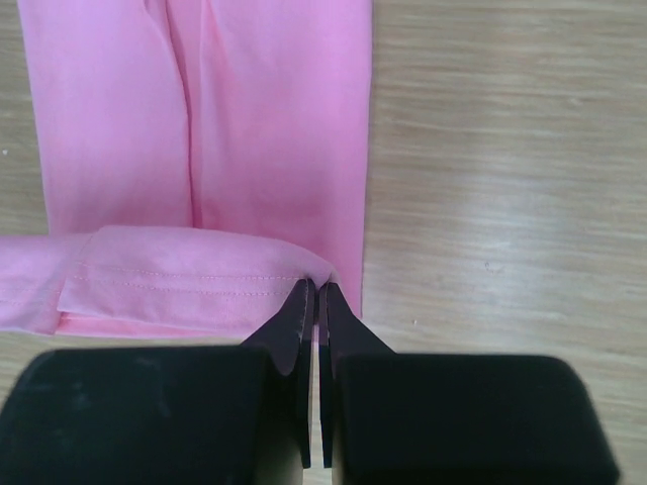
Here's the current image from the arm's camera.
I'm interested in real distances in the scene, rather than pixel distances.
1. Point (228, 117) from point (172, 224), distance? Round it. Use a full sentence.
The straight-line distance between point (228, 117) and point (172, 224) is 3 in.
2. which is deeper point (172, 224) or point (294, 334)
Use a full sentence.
Ranking point (172, 224) and point (294, 334) by depth, the farther comes out as point (172, 224).
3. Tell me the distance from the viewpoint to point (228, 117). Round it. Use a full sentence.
Relative to the camera, point (228, 117) sits at a depth of 10 in.
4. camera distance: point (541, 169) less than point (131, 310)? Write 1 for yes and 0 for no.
0
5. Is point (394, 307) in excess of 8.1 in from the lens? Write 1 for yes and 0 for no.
1
